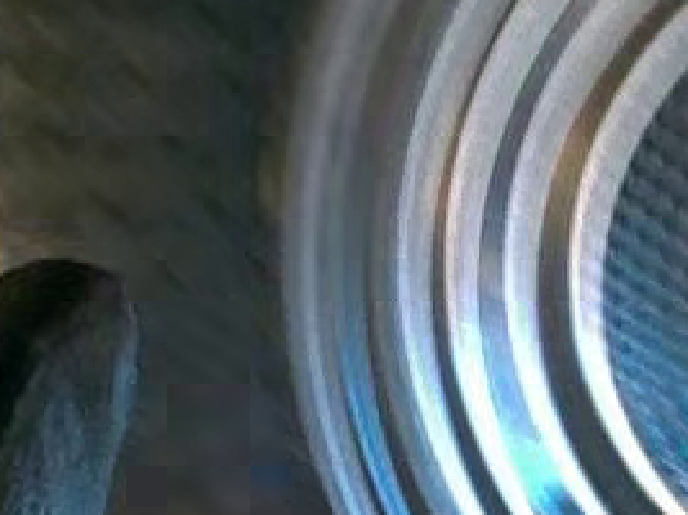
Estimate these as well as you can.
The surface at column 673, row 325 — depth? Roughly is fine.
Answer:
51 centimeters
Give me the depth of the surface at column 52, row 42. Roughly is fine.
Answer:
43 centimeters
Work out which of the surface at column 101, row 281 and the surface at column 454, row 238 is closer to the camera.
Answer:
the surface at column 101, row 281
